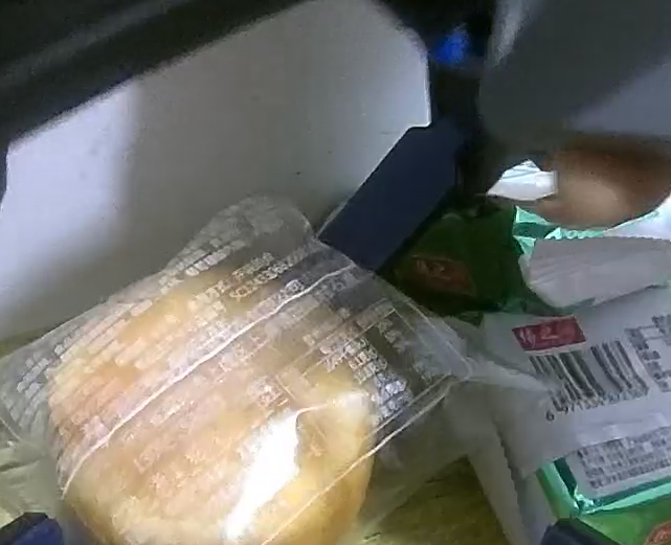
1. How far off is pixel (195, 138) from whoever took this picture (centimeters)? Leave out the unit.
19.8
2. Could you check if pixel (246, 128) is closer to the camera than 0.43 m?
Yes
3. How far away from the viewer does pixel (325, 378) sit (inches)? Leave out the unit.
6.7
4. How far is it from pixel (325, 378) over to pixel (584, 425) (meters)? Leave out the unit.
0.068
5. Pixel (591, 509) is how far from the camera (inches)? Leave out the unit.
6.8
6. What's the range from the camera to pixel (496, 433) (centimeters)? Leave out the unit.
19.4
